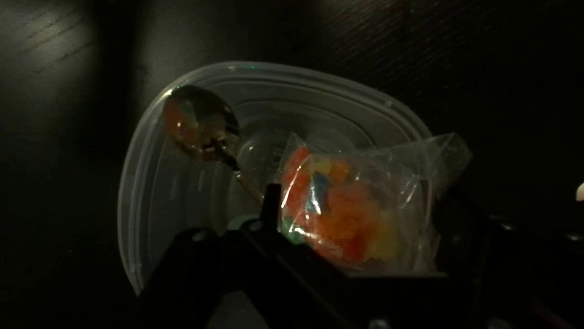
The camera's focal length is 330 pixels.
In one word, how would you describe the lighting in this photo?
Dim
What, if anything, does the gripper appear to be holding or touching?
The gripper is dark and in front of the container, so it is unclear whether it is touching anything.
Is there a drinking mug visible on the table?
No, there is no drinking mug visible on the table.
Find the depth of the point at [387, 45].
24.5 cm.
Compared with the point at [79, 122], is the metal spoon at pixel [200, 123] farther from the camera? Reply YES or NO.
NO.
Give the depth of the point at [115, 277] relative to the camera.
27.3 cm.
